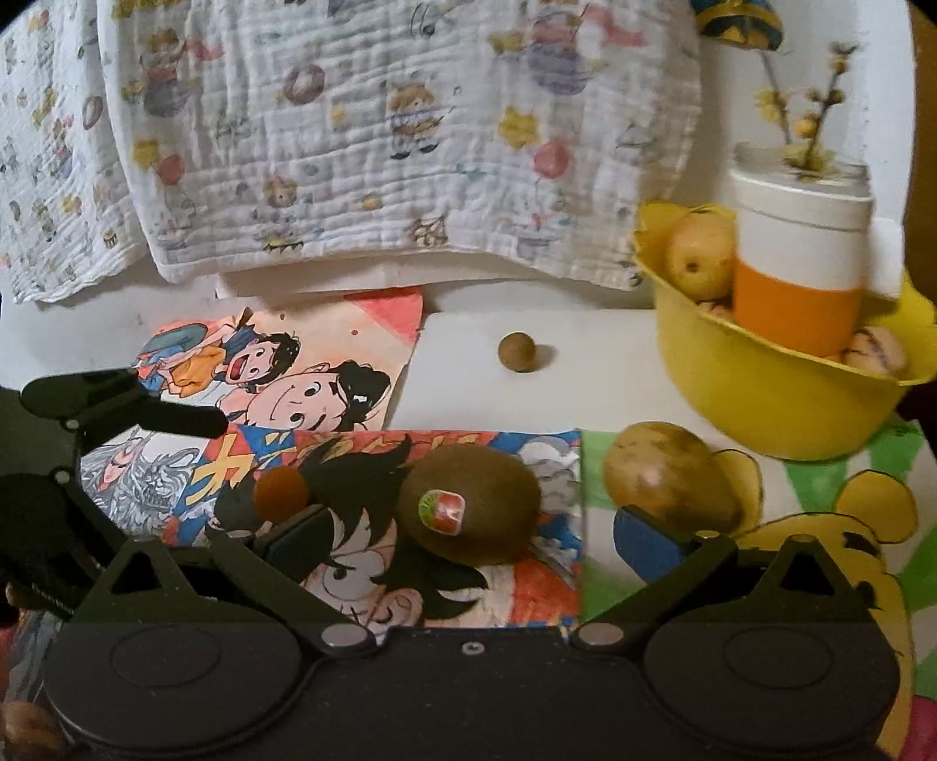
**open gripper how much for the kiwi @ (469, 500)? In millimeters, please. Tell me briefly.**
About 64 mm, judging by the image.

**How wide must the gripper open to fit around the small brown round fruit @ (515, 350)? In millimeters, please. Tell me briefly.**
About 27 mm.

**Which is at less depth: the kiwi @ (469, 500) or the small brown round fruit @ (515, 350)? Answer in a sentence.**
The kiwi is in front.

